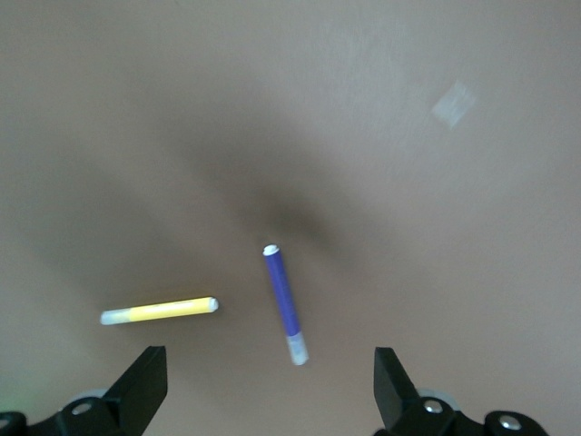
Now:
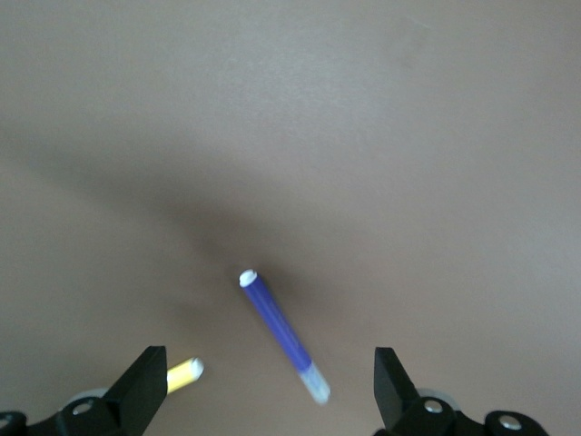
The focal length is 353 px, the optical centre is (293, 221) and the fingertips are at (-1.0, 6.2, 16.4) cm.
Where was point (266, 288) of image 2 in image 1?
[282, 262]
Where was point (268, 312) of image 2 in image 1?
[278, 280]
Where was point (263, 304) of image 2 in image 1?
[276, 273]
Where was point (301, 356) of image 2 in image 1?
[293, 323]
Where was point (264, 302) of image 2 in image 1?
[277, 272]
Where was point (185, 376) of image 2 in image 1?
[204, 308]
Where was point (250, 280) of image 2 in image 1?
[272, 252]
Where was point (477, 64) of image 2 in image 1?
[508, 136]
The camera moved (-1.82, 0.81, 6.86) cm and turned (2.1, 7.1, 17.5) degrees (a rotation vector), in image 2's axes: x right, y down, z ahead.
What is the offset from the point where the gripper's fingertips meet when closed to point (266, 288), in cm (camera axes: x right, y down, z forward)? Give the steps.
Same point in image 1: (282, 262)
Lens distortion: small
Corrected for the turn = (282, 262) rotated by (-2.1, -7.1, -17.5) degrees = (253, 284)
Shift in x = 253 - 266 = -13 px
Pixels from centre = 253 - 293 = -40 px
Depth = (focal length * move right - pixels from centre * move ahead) / shift = (353 * (-1.82) - (-40) * 6.86) / (-13) = (-642.46 - (-274.4)) / (-13) = -368.06 / (-13) = 28.3 cm
Right of the camera = (x - centre x) * depth / focal length = (266 - 293) * 28.3 / 353 = -2.2 cm
Down from the camera = (y - centre y) * depth / focal length = (288 - 221) * 28.3 / 353 = 5.4 cm
Offset = (right, down, depth) - fingertips = (-2.2, 5.4, 28.3) - (-1.0, 6.2, 16.4) = (-1.2, -0.8, 11.9) cm
If I closed now, would that point be between the fingertips? no
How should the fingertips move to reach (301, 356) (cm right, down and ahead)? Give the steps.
Same point in image 1: (293, 323)
Lens distortion: small, but the point shifts too little to triangulate reliably
Estimated depth ≈ 29.1 cm
Right of the camera = (x - centre x) * depth / focal length = (301 - 293) * 29.1 / 353 = 0.7 cm
Down from the camera = (y - centre y) * depth / focal length = (356 - 221) * 29.1 / 353 = 11.1 cm
Offset = (right, down, depth) - fingertips = (0.7, 11.1, 29.1) - (-1.0, 6.2, 16.4) = (1.7, 4.9, 12.7) cm
If I closed now, would that point be between the fingertips? no
